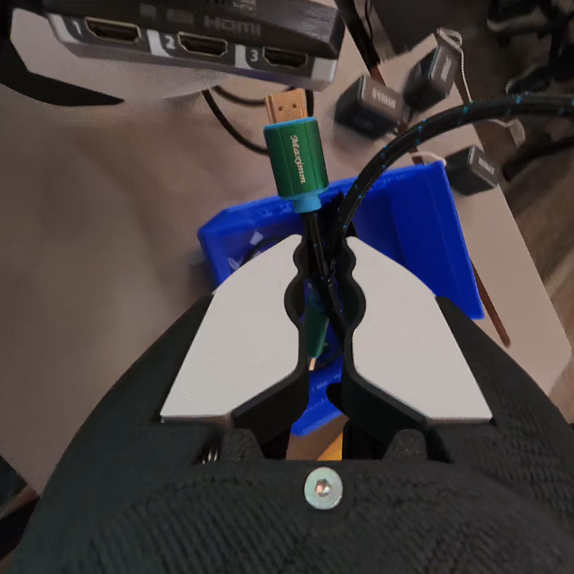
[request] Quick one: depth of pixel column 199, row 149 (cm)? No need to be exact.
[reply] Roughly 37 cm from the viewpoint.
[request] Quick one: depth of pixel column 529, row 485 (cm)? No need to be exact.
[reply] Roughly 5 cm from the viewpoint.
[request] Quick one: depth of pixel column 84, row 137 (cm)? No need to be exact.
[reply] Roughly 33 cm from the viewpoint.
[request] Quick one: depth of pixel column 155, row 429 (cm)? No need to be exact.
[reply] Roughly 7 cm from the viewpoint.
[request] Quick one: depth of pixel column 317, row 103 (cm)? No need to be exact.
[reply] Roughly 43 cm from the viewpoint.
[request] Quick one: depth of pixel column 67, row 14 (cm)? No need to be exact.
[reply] Roughly 10 cm from the viewpoint.
